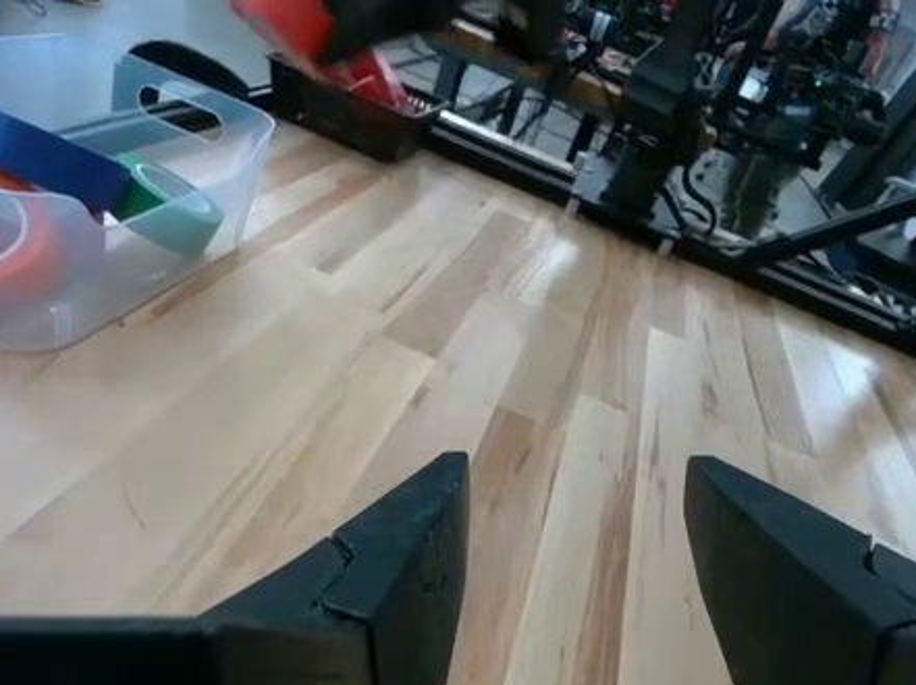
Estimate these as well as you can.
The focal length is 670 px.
TCP lateral offset to the orange tape roll at (19, 277) (cm; positive means right) ... -22.2
TCP lateral offset to the purple-blue tape roll at (38, 156) (cm; positive means right) ... -23.7
tool-frame up/down offset to the purple-blue tape roll at (38, 156) (cm; positive means down) ... -4.7
TCP to the purple-blue tape roll at (38, 156) along tool axis (cm) ... 23.2
axial distance tip to the orange tape roll at (19, 277) (cm) ... 18.1
